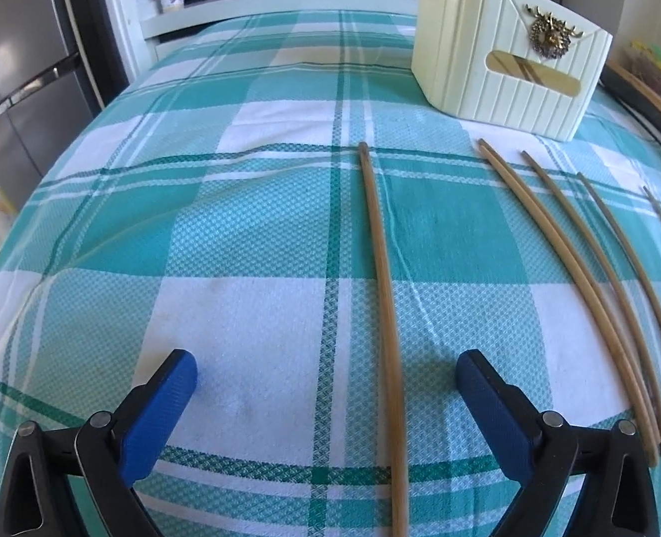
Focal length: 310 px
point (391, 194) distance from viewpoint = 0.16 meters.
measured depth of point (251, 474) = 0.09 meters.
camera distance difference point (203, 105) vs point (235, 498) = 0.15 meters.
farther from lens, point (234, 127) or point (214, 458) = Point (234, 127).
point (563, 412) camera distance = 0.09 meters.
